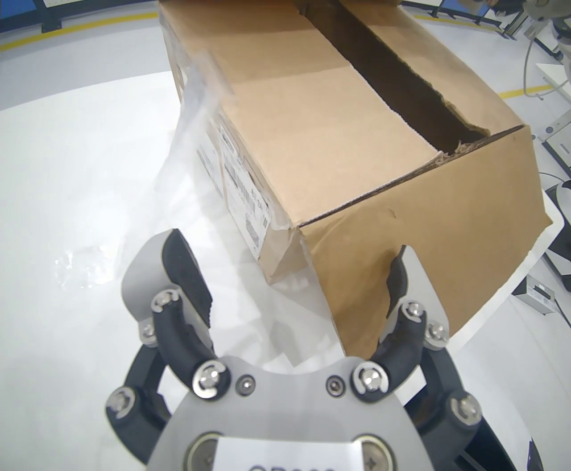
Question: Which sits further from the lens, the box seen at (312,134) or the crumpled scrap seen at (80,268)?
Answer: the crumpled scrap

